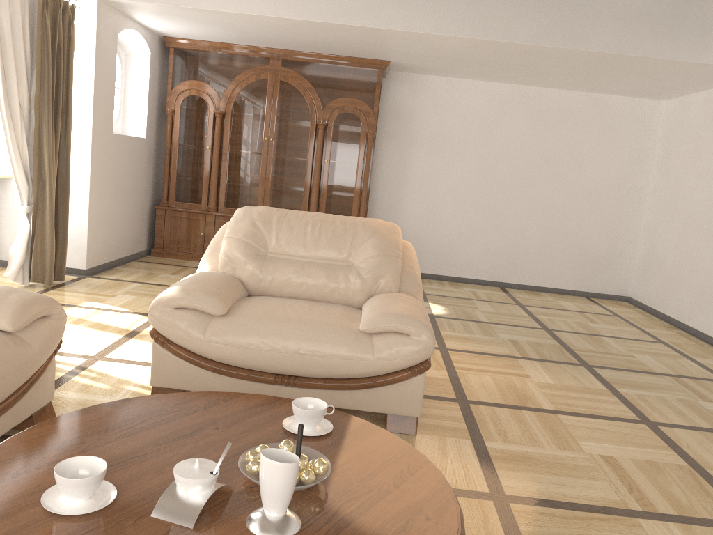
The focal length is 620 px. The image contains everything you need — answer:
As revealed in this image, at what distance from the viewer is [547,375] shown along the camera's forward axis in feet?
13.0

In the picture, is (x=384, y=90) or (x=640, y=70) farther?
(x=384, y=90)

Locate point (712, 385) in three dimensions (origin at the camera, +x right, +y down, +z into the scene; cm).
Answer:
(240, 79, 415)

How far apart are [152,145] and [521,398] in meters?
4.82

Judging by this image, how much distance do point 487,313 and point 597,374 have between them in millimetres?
1652

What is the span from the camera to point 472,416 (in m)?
3.12

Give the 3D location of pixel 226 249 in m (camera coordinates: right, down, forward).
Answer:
(-0.69, -0.09, 3.28)

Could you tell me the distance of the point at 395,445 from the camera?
1.77m

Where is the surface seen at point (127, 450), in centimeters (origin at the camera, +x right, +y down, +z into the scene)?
(-58, 46, 157)

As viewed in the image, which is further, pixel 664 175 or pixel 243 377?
pixel 664 175

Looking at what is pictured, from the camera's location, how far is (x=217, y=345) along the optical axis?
2.74 meters

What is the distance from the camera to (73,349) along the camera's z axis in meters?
3.45

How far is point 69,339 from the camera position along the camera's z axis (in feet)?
11.9

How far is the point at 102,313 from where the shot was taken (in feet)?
13.9

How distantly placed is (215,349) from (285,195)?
4046mm

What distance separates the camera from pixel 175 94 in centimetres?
649

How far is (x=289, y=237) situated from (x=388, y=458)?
1.82 metres

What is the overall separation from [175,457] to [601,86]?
20.4ft

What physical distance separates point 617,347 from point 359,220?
271 centimetres

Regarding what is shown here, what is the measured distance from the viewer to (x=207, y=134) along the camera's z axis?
6545 mm

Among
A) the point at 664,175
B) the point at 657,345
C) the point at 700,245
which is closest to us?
the point at 657,345

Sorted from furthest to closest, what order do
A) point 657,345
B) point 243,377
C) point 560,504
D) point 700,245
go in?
point 700,245, point 657,345, point 243,377, point 560,504

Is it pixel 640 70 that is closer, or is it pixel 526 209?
pixel 640 70
